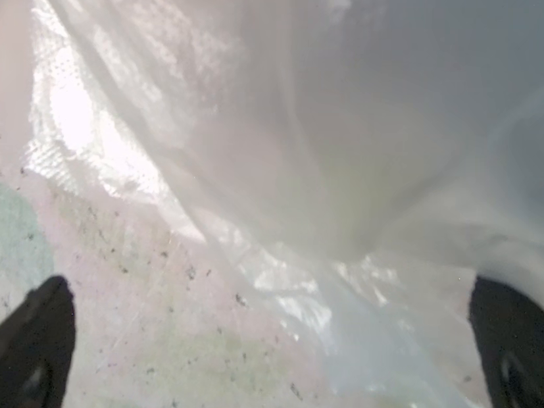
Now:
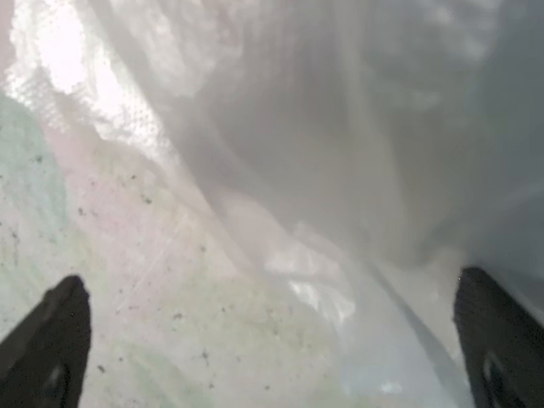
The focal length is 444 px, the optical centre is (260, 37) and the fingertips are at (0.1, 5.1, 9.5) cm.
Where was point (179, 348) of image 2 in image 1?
[151, 399]
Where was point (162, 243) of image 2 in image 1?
[137, 307]
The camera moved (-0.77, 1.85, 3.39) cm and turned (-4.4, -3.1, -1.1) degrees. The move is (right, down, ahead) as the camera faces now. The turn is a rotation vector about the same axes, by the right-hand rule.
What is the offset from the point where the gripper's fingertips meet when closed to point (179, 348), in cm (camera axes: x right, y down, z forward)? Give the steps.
In image 1: (151, 399)
Lens distortion: small
With the camera's turn undone = (151, 399) rotated by (4.4, 3.1, 1.1) degrees = (175, 340)
Parallax in y = 340 − 348 = -8 px, too small to triangulate
Depth ≈ 13.3 cm
Right of the camera ≈ -2.5 cm
Down from the camera ≈ 8.7 cm
From the fingertips = (right, down, depth) − fingertips = (-2.5, 8.7, 13.3) − (0.1, 5.1, 9.5) = (-2.6, 3.6, 3.8) cm
Between the fingers? no
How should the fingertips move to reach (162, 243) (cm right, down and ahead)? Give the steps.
In image 1: (137, 307)
Lens distortion: small, but non-square pixels can throw off triangulation
Depth ≈ 12.6 cm
Right of the camera ≈ -2.8 cm
Down from the camera ≈ 5.4 cm
From the fingertips = (right, down, depth) − fingertips = (-2.8, 5.4, 12.6) − (0.1, 5.1, 9.5) = (-2.9, 0.3, 3.1) cm
Between the fingers? no
